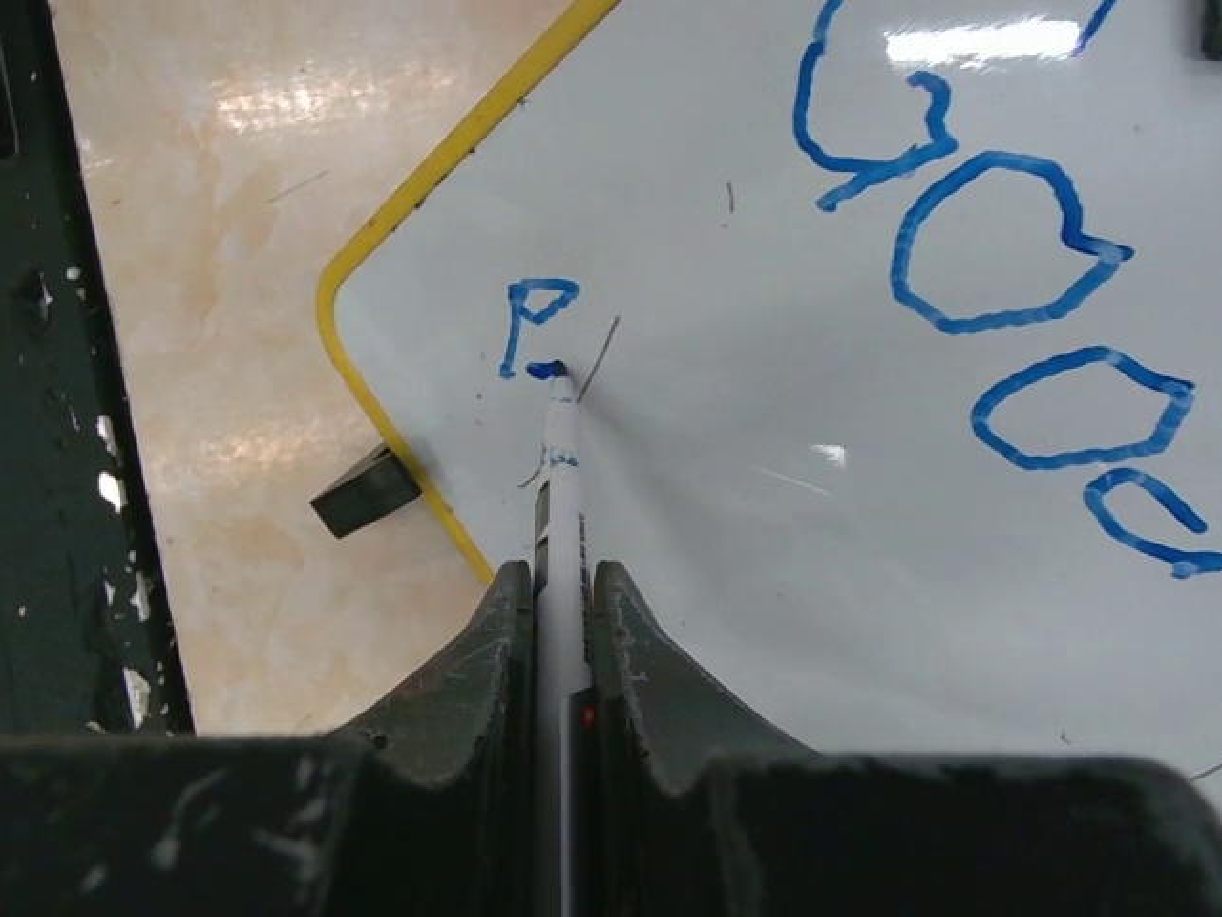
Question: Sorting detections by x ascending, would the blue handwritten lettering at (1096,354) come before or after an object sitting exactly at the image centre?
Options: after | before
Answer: after

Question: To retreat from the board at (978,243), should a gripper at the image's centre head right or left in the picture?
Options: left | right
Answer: left

